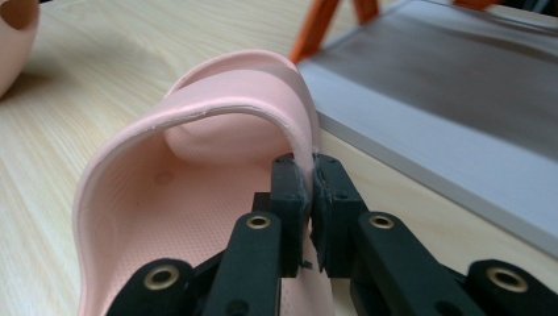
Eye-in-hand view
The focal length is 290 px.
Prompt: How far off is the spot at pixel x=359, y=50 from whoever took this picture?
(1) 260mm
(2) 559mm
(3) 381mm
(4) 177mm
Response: 1

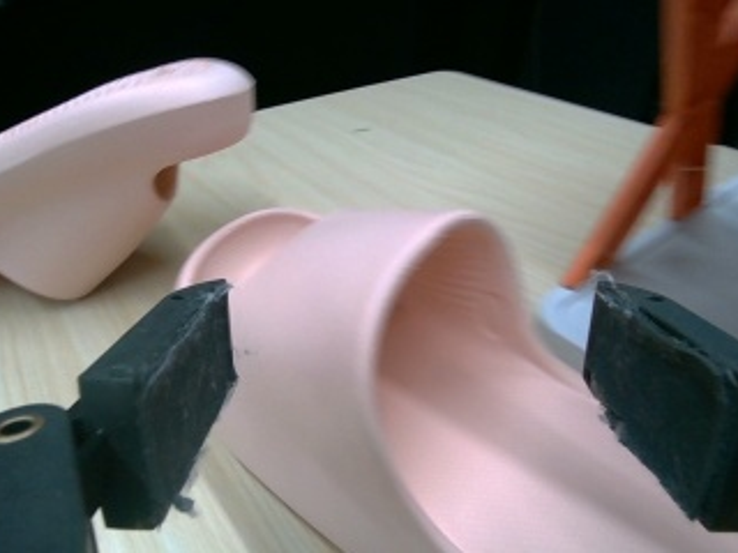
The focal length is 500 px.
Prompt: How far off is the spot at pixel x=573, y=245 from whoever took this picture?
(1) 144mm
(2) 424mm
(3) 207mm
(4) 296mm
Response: 4

